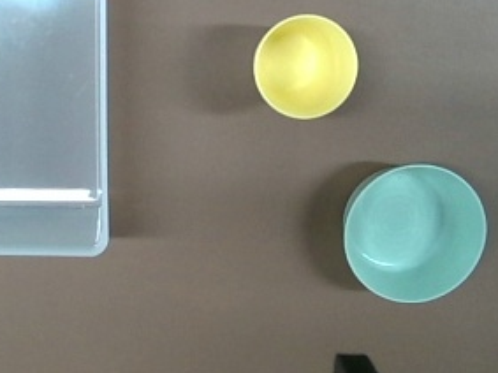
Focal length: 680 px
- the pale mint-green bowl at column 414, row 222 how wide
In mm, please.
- 118 millimeters
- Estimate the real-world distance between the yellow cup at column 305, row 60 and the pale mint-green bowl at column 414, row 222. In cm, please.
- 17.7 centimeters
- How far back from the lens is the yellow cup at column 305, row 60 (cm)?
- 57.7 centimeters
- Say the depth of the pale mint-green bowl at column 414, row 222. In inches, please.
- 23.9 inches
